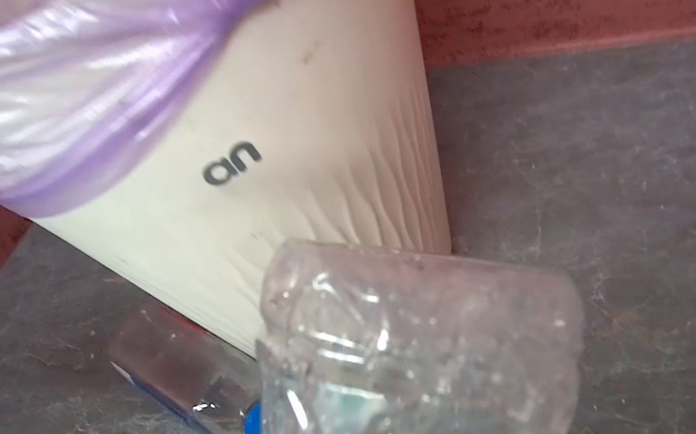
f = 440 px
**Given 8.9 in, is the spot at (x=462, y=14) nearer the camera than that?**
No.

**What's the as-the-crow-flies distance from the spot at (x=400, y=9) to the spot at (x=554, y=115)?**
Around 11.4 in.

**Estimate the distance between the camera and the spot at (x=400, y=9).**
Around 8.5 in.

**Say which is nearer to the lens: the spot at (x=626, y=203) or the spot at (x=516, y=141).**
The spot at (x=626, y=203).

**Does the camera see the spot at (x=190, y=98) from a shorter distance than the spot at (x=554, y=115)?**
Yes.

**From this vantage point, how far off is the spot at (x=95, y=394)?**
Around 17.4 in.

